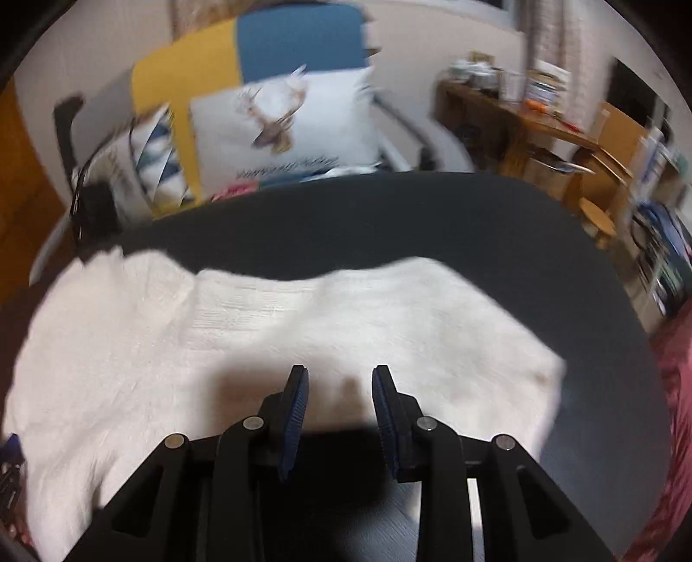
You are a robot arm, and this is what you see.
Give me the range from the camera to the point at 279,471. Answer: Approximately 67 millimeters.
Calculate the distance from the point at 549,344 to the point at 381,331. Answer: Approximately 125 millimeters.
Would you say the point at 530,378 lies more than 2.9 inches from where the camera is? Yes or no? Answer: Yes.
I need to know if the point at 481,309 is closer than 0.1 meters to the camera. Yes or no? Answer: No.
